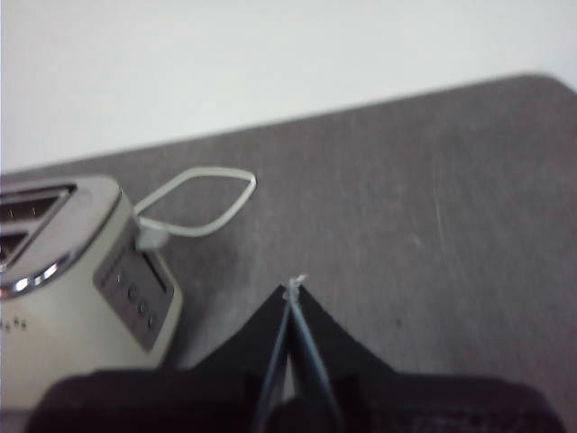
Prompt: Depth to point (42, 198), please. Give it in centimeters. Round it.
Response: 37 cm.

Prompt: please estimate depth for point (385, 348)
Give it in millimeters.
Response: 389 mm.

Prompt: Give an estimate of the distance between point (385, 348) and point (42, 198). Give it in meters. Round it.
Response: 0.35 m.

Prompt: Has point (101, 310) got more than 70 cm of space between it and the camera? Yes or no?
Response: No.

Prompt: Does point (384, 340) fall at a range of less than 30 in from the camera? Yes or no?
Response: Yes.

